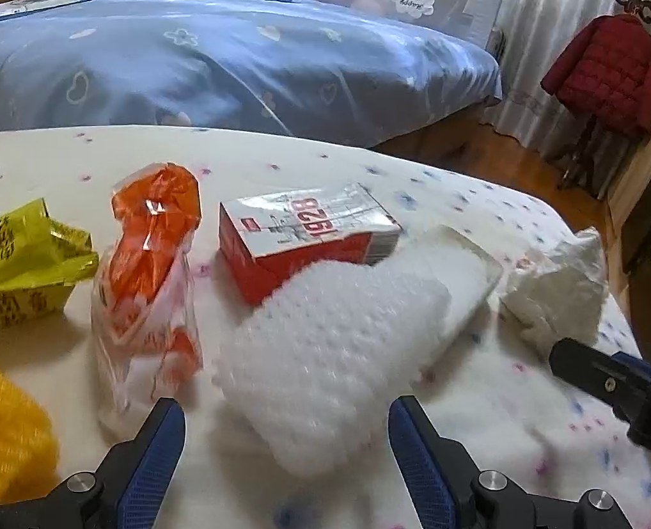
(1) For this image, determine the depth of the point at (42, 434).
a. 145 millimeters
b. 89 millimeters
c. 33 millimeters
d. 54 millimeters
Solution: b
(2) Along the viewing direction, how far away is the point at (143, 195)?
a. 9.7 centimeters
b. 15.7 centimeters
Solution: b
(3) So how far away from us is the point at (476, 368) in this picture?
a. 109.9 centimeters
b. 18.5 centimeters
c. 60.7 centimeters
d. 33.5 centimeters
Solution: b
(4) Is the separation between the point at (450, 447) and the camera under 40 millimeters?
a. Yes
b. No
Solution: b
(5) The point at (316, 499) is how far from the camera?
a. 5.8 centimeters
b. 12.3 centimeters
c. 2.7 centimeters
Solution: b
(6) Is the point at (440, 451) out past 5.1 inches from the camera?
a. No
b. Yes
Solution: a
